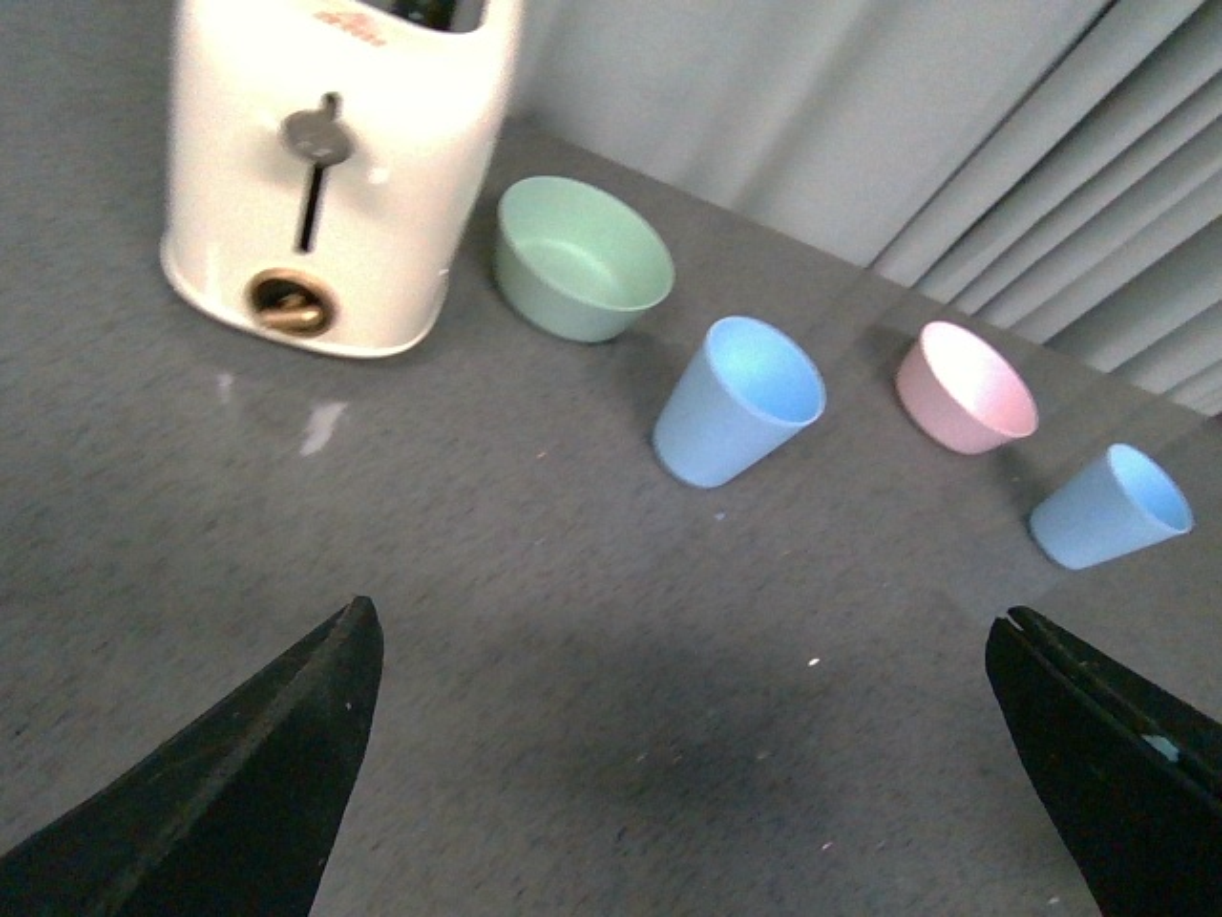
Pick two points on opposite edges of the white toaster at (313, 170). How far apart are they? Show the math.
Actual span ≈ 12.4 cm
Endpoints: (169, 161), (479, 181)
Span in the image = sqrt((479 - 169)^2 + (181 - 161)^2) = 311 px
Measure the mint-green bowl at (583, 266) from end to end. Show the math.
Actual span ≈ 11.0 cm
Endpoints: (498, 210), (647, 309)
Span in the image = sqrt((647 - 498)^2 + (309 - 210)^2) = 179 px
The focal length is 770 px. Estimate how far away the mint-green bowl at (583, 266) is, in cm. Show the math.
Distance = focal length * actual span / span in the image = 770 * 11.0 / 179 = 47.3 cm
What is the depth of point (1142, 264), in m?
0.724
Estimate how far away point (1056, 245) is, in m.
0.723
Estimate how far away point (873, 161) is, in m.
0.658
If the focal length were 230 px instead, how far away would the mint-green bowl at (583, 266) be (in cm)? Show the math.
Distance = focal length * actual span / span in the image = 230 * 11.0 / 179 = 14.1 cm
